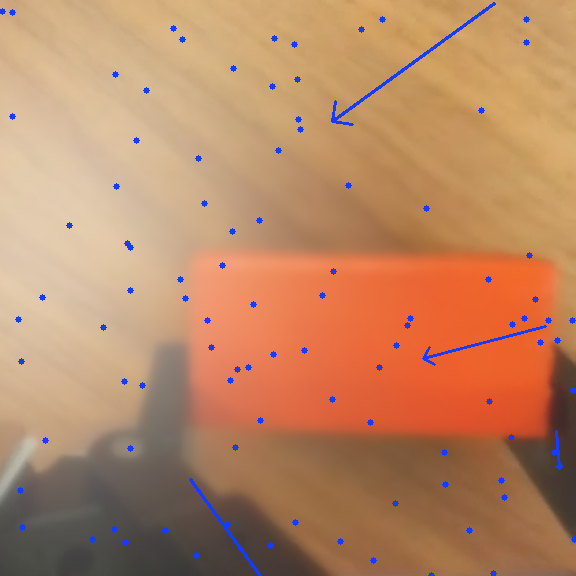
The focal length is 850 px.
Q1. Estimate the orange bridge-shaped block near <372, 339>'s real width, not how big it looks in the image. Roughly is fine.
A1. 3 centimeters

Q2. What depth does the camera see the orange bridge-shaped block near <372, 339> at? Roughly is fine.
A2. 15 centimeters

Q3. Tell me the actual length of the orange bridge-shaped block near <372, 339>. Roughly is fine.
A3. 6 centimeters

